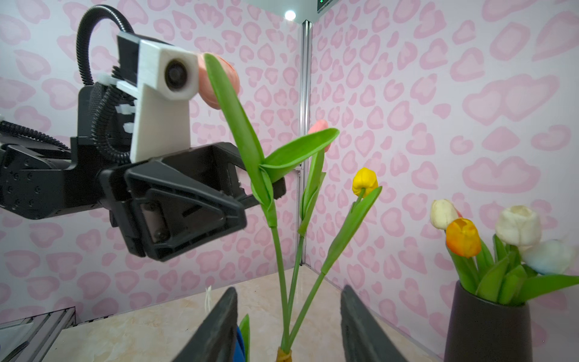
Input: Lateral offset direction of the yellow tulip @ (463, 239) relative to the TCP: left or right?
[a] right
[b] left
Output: [a]
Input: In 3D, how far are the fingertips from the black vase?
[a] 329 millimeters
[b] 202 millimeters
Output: [a]
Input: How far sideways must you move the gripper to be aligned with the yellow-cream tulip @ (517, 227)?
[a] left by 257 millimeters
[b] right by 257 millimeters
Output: [b]
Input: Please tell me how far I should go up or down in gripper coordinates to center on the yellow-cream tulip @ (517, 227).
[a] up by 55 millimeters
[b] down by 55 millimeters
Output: [b]
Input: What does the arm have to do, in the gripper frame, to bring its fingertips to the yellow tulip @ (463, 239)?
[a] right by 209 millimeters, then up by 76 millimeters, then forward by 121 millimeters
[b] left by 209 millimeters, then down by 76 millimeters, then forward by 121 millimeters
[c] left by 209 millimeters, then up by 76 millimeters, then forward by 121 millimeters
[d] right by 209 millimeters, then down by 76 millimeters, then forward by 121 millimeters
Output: [d]
